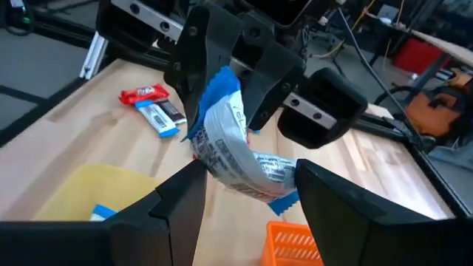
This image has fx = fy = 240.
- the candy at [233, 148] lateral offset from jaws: 0.011 metres to the left.
